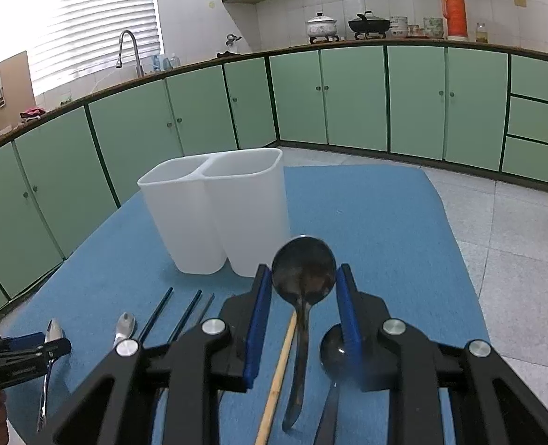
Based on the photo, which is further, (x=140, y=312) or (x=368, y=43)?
(x=368, y=43)

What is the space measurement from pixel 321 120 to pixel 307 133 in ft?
0.568

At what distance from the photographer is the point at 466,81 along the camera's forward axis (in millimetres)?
1127

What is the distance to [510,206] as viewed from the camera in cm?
106.5

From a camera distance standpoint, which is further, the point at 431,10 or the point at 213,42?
the point at 213,42

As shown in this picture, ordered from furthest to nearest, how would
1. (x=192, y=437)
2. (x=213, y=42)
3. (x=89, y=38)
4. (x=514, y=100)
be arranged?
(x=213, y=42)
(x=89, y=38)
(x=514, y=100)
(x=192, y=437)

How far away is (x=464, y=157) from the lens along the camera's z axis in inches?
53.73

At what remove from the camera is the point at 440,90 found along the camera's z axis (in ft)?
4.136

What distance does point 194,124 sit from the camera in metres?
1.636

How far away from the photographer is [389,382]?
0.060 m

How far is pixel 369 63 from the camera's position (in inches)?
57.14

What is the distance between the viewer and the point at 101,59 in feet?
4.826

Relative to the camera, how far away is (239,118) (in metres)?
1.900

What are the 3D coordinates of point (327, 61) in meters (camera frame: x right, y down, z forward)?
(0.325, -1.039, 1.626)

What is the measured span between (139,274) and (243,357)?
0.322 m

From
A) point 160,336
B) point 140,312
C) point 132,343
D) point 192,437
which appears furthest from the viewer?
point 140,312

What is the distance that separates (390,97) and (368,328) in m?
1.737

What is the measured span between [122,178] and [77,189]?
26.9cm

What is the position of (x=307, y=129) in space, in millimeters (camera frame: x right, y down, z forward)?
(241, -685, 2029)

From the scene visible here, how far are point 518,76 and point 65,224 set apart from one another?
7.993ft

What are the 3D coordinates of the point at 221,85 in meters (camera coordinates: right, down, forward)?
(-0.361, -0.877, 1.697)

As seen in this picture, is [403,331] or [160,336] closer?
[403,331]

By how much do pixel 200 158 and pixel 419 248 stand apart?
0.889ft
